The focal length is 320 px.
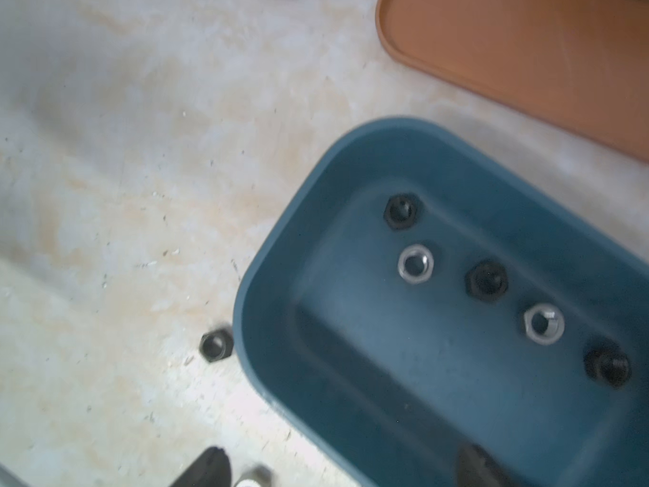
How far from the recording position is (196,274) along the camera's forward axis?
0.25m

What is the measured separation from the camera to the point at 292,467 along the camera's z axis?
0.734 feet

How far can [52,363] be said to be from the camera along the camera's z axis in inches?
10.53

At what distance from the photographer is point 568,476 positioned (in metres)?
0.19

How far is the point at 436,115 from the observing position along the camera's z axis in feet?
0.77

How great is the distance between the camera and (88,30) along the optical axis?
29.7 cm

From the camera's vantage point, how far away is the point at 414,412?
0.21 metres

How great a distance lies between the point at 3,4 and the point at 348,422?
0.44m

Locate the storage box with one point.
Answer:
(289, 261)

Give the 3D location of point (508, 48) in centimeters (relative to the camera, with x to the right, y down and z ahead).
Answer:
(13.1, -12.7, 22.7)

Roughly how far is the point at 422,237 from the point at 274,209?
112 mm

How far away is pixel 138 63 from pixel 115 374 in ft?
0.77

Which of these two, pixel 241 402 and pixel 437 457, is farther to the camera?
pixel 241 402

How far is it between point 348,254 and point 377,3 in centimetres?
17.0

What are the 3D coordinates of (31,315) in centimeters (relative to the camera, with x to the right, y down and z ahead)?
(-23.9, 5.6, 27.5)

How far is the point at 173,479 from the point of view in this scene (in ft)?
0.78

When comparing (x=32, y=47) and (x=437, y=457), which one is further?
(x=32, y=47)

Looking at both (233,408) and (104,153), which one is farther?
(104,153)
